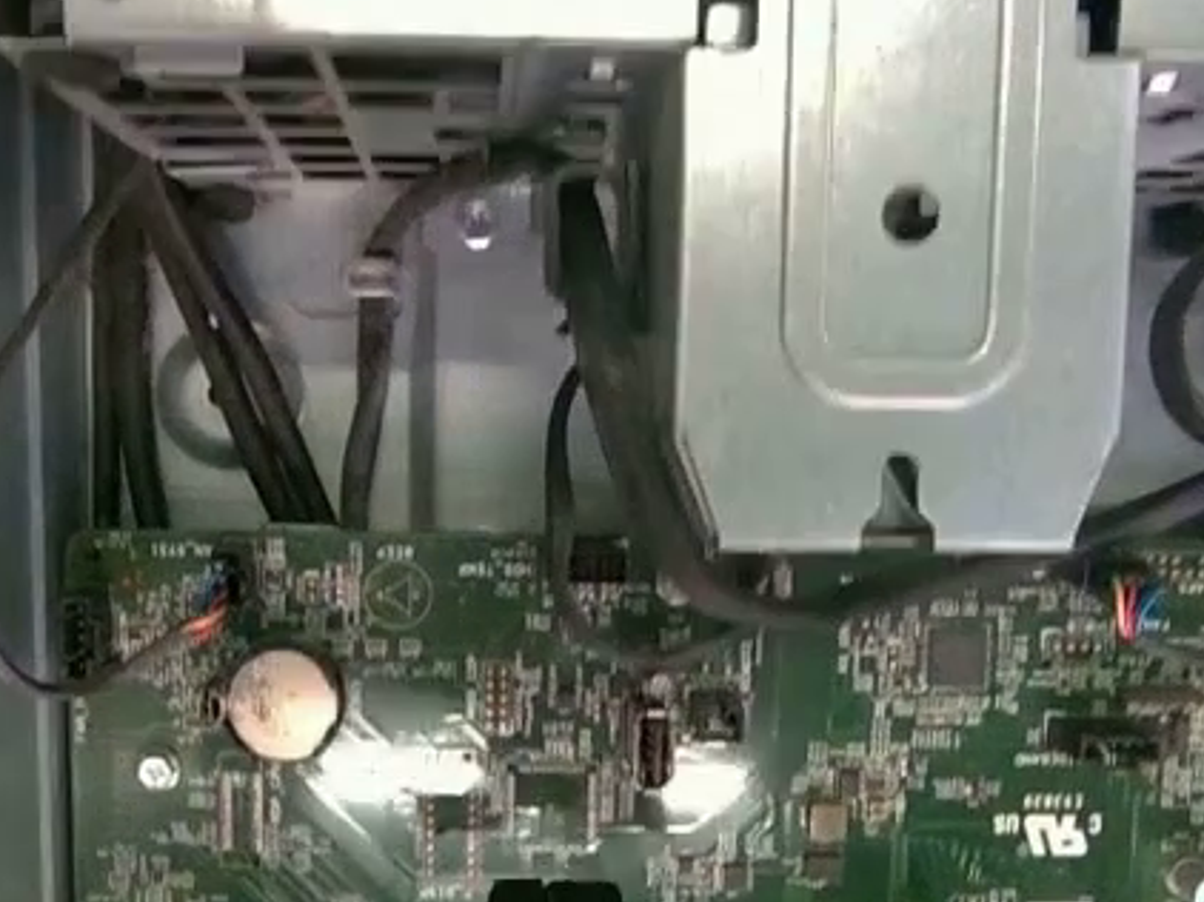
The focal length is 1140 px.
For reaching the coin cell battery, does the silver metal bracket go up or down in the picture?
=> down
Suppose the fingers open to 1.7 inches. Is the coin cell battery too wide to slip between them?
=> No.
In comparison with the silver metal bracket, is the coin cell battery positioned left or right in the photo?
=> left
